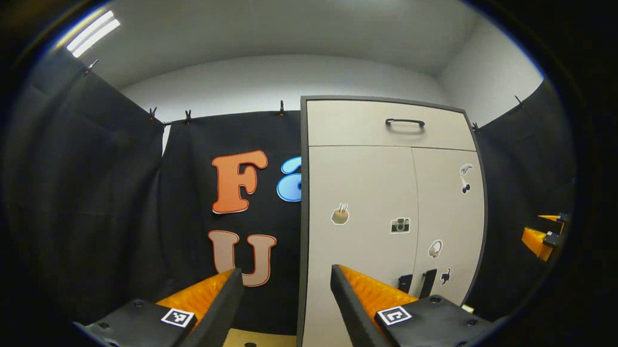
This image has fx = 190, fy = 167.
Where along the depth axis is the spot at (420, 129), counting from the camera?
The depth of the spot at (420, 129) is 45.6 centimeters.
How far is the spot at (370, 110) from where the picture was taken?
The distance from the camera to the spot at (370, 110) is 47.6 centimeters.
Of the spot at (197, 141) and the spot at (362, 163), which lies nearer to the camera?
Measured from the camera, the closer of the spot at (197, 141) and the spot at (362, 163) is the spot at (362, 163).
